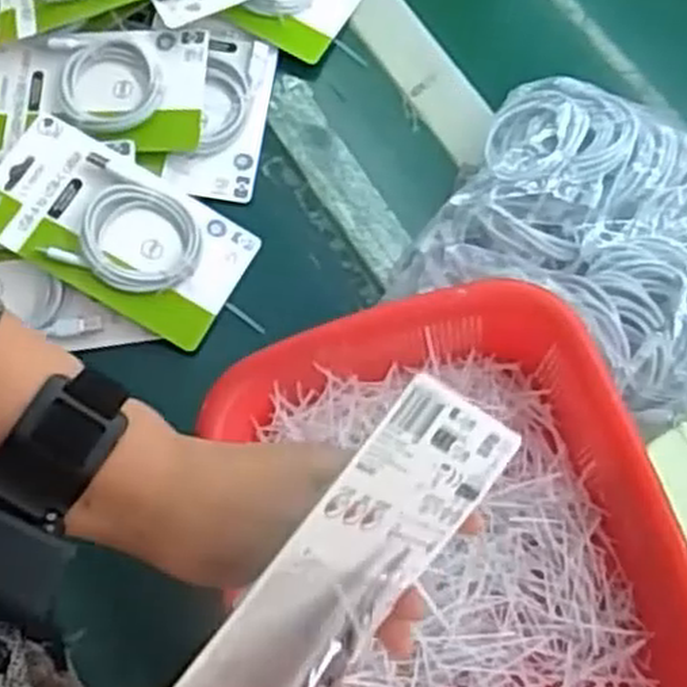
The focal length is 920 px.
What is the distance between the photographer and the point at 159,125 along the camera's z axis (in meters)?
0.679

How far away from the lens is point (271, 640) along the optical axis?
38.8 centimetres

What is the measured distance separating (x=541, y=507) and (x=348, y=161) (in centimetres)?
30.6

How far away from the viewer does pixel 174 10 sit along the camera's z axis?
68.5 cm

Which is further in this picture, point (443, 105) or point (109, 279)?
point (443, 105)

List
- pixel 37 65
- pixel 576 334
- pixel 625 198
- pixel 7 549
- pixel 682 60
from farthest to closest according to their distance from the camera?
pixel 682 60
pixel 37 65
pixel 625 198
pixel 576 334
pixel 7 549

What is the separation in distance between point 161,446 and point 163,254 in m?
0.299

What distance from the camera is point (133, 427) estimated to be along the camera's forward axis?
372 mm

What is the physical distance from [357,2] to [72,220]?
299 millimetres

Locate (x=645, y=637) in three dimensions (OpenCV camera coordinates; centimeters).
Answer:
(17.7, 17.2, 53.7)

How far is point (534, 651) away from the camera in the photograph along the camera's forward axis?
543mm

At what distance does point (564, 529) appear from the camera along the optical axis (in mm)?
555

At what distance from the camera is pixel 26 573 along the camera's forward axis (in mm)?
345

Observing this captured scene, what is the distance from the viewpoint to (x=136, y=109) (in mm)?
680

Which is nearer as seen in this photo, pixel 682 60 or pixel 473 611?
pixel 473 611

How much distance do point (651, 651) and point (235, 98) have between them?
485 mm

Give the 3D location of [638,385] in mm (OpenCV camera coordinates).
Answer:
(180, 26, 555)

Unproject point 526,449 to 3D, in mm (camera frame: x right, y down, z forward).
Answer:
(117, 68, 588)

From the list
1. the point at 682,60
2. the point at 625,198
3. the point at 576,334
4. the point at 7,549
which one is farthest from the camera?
the point at 682,60

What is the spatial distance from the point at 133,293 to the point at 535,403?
0.928 ft

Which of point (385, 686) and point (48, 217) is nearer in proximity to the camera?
point (385, 686)

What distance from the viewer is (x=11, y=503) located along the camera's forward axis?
13.95 inches

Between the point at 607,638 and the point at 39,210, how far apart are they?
0.462m
